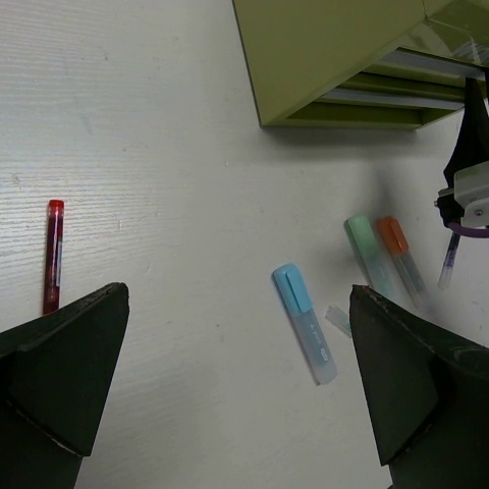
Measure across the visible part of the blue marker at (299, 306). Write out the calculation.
Physical size ≈ 11.8 cm
Edge pixels: (283, 266), (329, 380)
Size in the image = √((329 - 283)² + (380 - 266)²) = 123 px
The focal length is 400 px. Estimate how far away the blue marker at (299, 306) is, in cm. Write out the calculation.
Distance from the camera = focal length × physical size / size in the image = 400 × 11.8 / 123 = 38.4 cm
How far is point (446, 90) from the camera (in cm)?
43.0
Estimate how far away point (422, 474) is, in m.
0.087
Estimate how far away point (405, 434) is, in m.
0.095
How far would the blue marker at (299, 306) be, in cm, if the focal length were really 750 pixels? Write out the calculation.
Distance from the camera = focal length × physical size / size in the image = 750 × 11.8 / 123 = 72.0 cm
